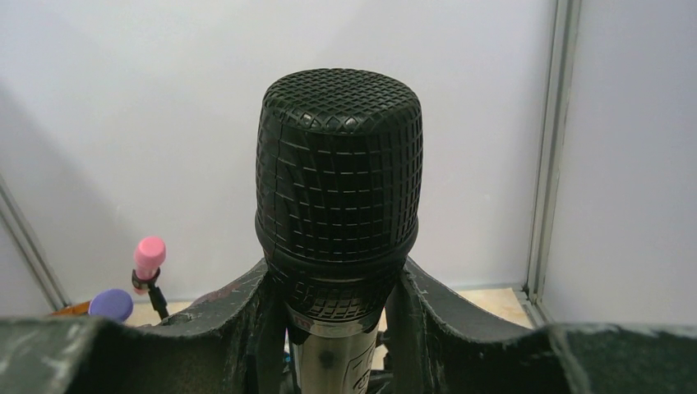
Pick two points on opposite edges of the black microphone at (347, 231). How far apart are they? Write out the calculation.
True size ~ 4.4 cm
Endpoints: (255, 230), (416, 232)
Size in the image = sqrt((416 - 255)**2 + (232 - 230)**2) = 161 px
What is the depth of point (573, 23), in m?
0.597
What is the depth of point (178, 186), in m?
0.794
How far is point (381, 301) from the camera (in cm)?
10.9
